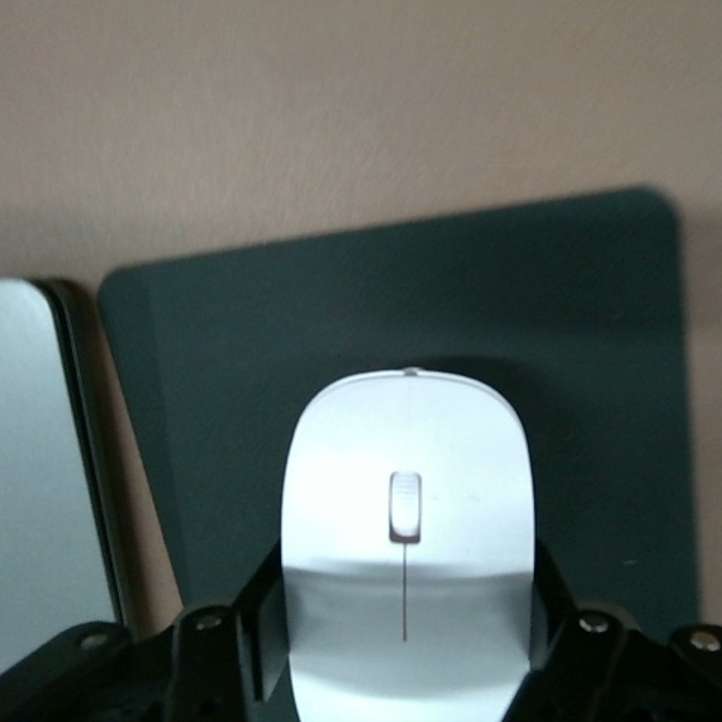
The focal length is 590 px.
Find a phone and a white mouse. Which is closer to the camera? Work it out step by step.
Phone: pixel (41, 542), depth ≈ 17.4 cm
White mouse: pixel (408, 522), depth ≈ 13.4 cm
Compare the depths: 13.4 < 17.4
Answer: white mouse
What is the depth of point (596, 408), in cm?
16.4
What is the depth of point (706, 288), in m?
0.155
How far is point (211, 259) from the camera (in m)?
0.160
